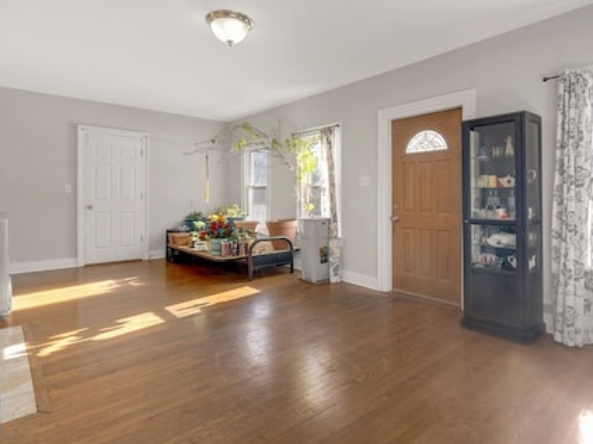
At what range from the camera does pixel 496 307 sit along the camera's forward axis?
2.98 meters

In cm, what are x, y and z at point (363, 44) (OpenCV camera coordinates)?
(68, -178, 350)

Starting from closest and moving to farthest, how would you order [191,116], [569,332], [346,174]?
1. [569,332]
2. [346,174]
3. [191,116]

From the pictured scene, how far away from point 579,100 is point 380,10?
1.70 meters

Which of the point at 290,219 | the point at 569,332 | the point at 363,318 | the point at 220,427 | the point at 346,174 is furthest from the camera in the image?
the point at 290,219

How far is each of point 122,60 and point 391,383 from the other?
13.9ft

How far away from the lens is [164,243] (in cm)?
702

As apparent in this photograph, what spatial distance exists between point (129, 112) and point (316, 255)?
4207mm

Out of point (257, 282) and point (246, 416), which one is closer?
point (246, 416)

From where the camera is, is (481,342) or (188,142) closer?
(481,342)

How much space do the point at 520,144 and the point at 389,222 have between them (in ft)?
6.02

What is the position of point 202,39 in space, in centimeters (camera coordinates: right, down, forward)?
(-89, -178, 355)

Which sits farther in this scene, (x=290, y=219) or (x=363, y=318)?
(x=290, y=219)

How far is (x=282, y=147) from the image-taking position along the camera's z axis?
5904 millimetres

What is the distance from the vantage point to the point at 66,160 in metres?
6.01

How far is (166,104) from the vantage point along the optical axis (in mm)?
6294

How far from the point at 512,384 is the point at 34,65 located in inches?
225

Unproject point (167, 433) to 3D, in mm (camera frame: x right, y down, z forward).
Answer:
(-623, 1040, 1977)

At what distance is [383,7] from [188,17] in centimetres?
163

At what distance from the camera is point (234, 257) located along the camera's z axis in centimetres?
526

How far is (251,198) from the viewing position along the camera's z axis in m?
7.05

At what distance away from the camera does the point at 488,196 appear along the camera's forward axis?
10.1 ft

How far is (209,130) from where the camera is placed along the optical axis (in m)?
7.33
